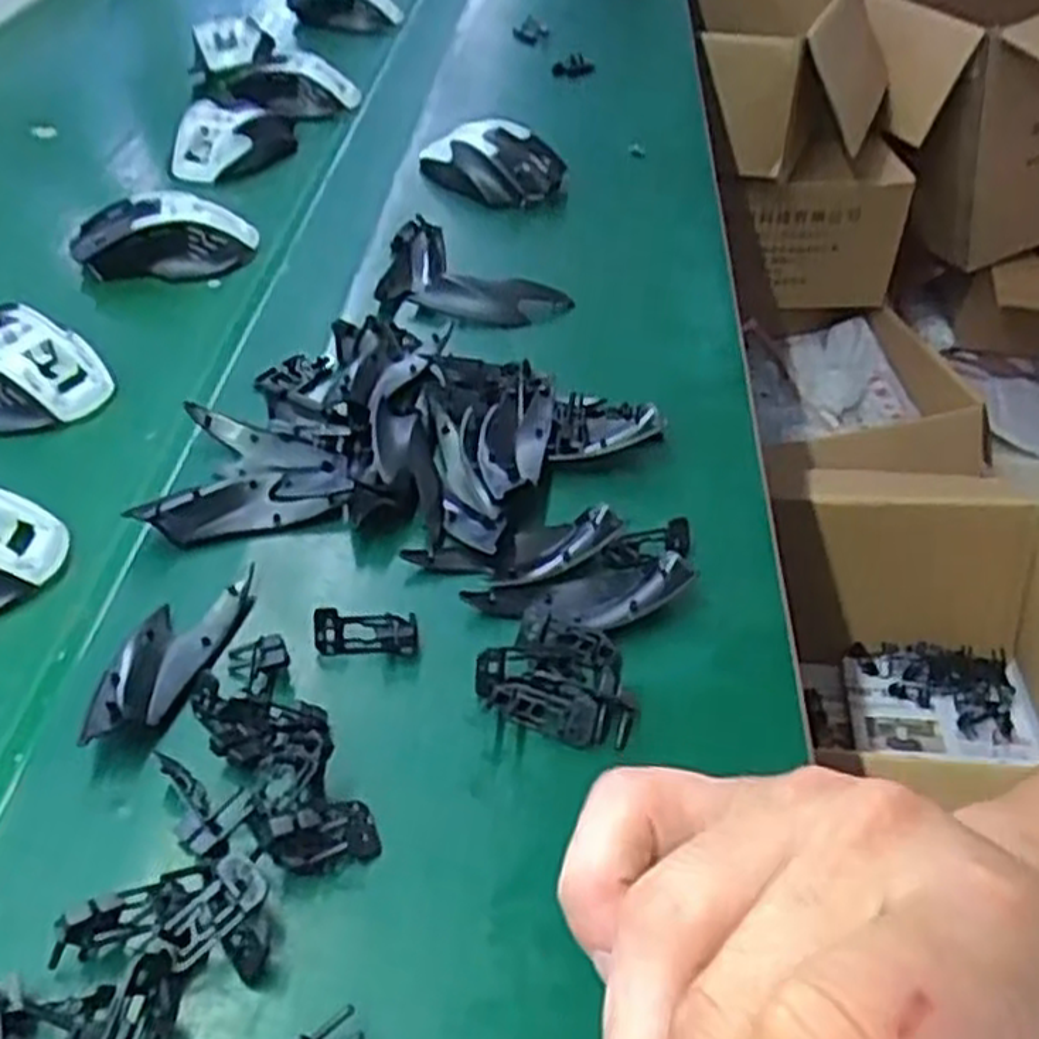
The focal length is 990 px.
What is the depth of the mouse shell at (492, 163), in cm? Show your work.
Edge pixels: (436, 139), (562, 193)
Real span ≈ 10.3 cm
Span in the image = √((562 - 436)² + (193 - 139)²) = 137 px
Depth = focal length × real span / span in the image = 990 × 10.3 / 137 = 74.4 cm
